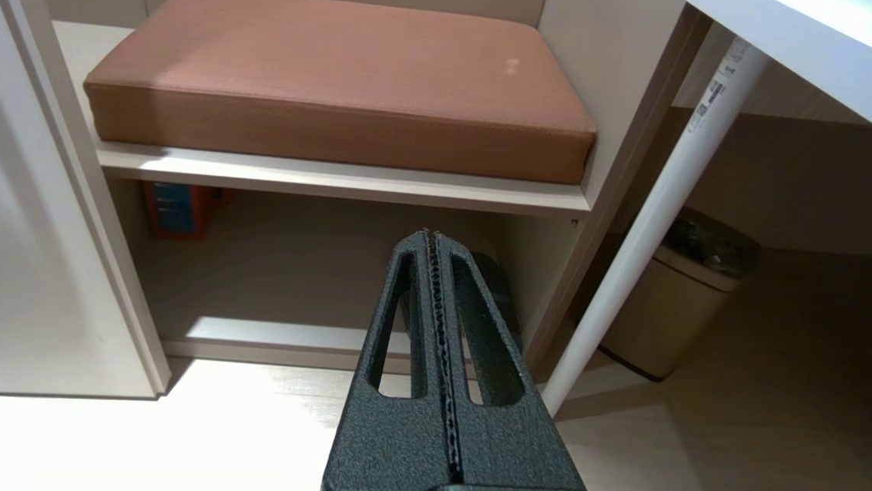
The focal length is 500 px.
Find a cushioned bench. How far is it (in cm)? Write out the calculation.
Location: (340, 82)
Edge pixels: (102, 59), (581, 104)
Size in the image = √((581 - 102)² + (104 - 59)²) = 481 px
Real size ≈ 65.2 cm
Depth = focal length · real size / size in the image = 500 · 65.2 / 481 = 67.8 cm
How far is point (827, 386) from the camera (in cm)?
99.4
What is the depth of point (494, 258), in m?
1.099
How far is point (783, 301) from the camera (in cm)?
115.5
